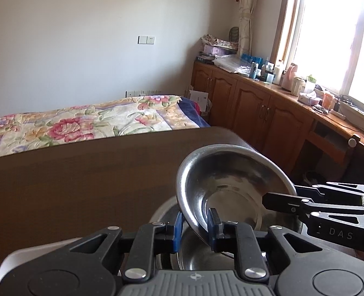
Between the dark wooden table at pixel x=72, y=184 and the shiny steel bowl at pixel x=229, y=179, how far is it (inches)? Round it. Roughly 10 inches in a straight line.
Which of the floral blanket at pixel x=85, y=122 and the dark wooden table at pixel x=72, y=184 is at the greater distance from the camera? The floral blanket lies farther out.
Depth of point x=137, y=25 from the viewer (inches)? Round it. 67 inches from the camera.
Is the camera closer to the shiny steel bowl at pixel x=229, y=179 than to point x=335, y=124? Yes.
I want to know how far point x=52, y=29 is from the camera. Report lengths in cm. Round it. I'd estimate 133 centimeters.
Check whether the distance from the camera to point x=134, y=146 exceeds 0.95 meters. No.
